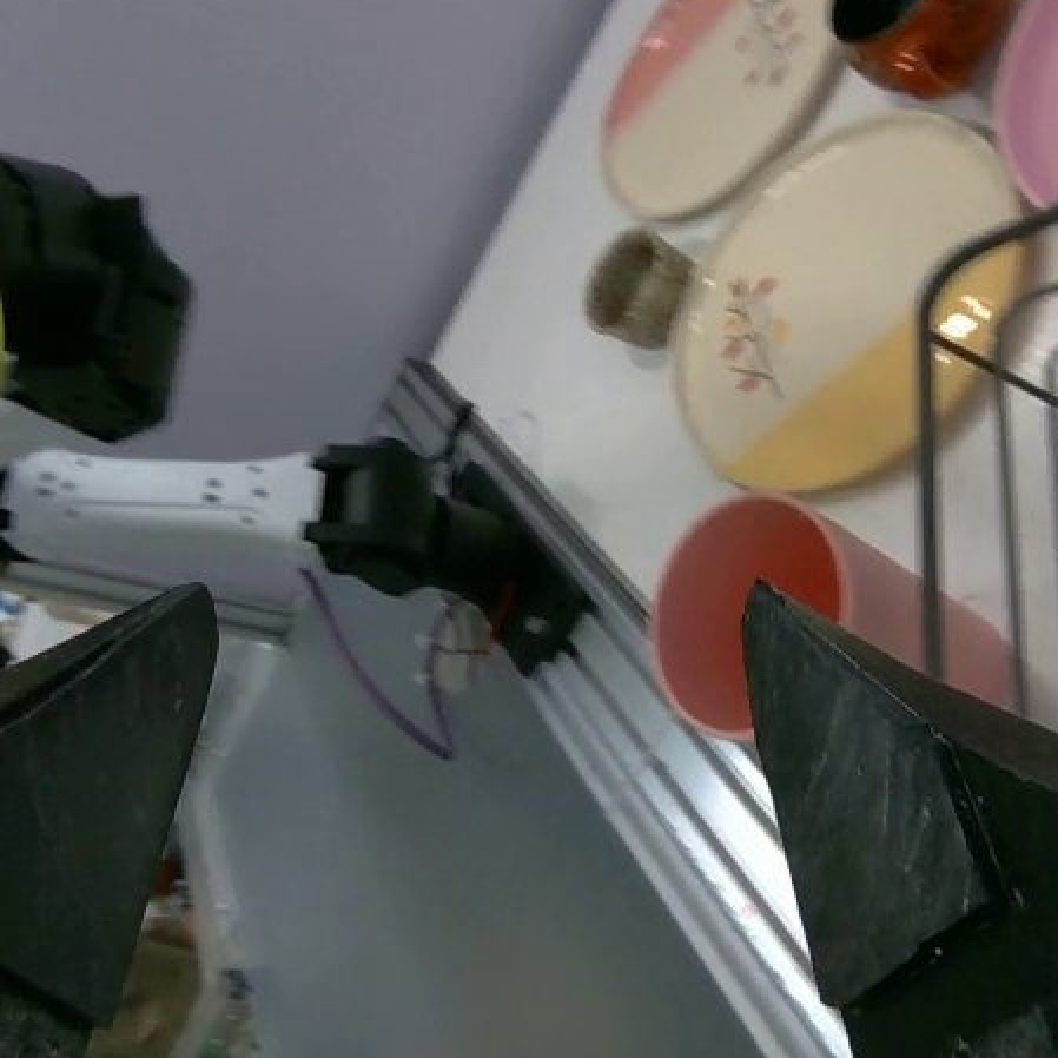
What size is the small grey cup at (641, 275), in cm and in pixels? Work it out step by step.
True size ≈ 7.0 cm
Edge pixels: (616, 339), (657, 236)
Size in pixels = √((657 - 616)² + (339 - 236)²) = 111 px
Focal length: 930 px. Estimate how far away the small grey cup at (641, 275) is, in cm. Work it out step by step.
Depth = focal length × true size / size in pixels = 930 × 7.0 / 111 = 58.6 cm
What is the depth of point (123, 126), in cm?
71.0
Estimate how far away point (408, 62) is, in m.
0.772
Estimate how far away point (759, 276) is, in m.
0.532
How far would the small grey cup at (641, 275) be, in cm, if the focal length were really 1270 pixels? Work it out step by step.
Depth = focal length × true size / size in pixels = 1270 × 7.0 / 111 = 80.1 cm
